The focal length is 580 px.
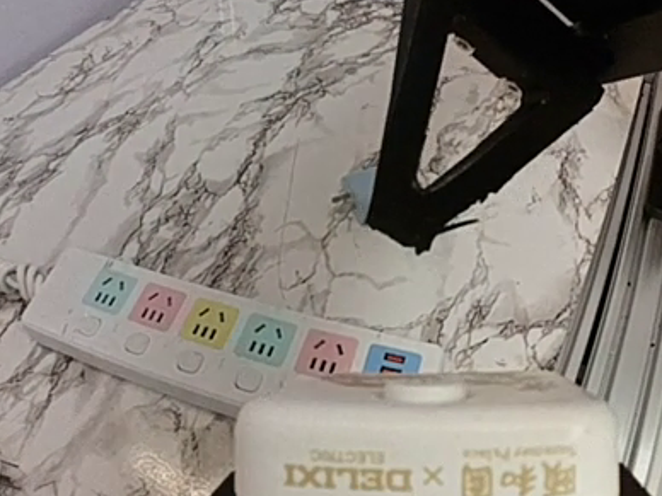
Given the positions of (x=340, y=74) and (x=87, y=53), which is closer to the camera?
(x=340, y=74)

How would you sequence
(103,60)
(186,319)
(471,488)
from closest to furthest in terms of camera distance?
(471,488)
(186,319)
(103,60)

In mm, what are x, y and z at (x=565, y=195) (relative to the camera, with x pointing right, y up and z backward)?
(212, 47, -491)

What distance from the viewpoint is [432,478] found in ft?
0.230

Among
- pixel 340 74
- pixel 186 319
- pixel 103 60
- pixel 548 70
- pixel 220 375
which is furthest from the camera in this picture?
pixel 103 60

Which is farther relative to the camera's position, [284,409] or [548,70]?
[548,70]

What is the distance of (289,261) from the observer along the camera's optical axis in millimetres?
455

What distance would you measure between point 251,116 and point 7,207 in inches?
10.44

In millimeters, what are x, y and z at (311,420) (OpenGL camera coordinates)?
(-3, -23, -76)

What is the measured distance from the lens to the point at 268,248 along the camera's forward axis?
1.529 feet

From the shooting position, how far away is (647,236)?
453 millimetres

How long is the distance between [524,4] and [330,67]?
508mm

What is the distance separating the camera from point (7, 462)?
0.347 metres

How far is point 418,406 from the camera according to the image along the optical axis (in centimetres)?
7.5

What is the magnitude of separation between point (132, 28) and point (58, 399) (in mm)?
535

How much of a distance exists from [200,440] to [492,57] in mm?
309

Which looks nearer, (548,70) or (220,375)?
(548,70)

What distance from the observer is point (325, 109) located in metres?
0.581

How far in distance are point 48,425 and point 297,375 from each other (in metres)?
0.187

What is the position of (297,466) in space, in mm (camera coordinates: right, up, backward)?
(-5, -29, -75)

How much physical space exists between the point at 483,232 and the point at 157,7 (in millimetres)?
584

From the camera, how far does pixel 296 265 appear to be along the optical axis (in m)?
0.454

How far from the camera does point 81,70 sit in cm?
65.9
